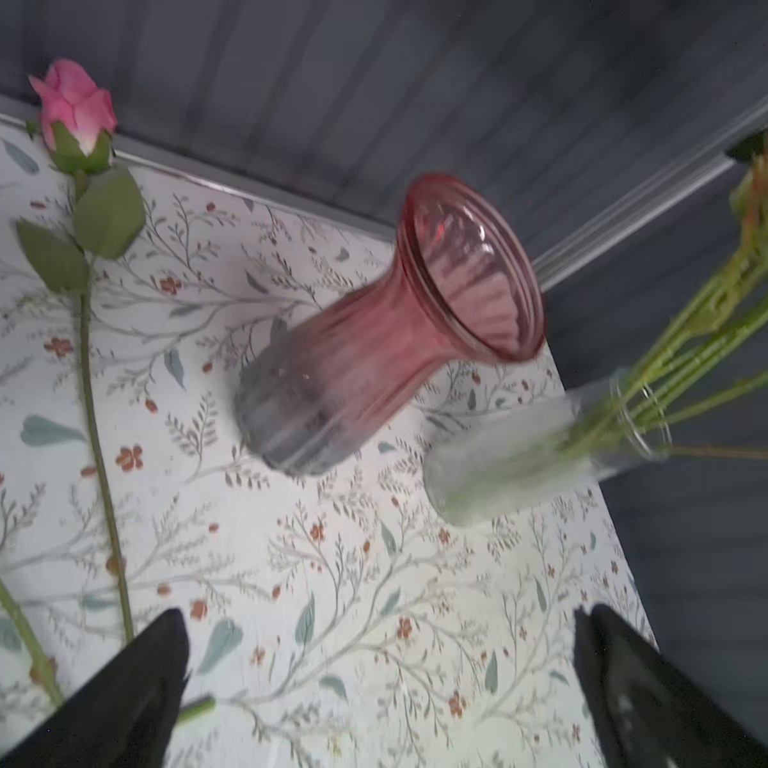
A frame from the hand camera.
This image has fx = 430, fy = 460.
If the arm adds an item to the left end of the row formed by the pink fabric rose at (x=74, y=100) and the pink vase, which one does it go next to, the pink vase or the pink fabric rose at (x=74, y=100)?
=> The pink fabric rose.
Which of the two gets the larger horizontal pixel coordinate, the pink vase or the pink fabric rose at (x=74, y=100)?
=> The pink vase.
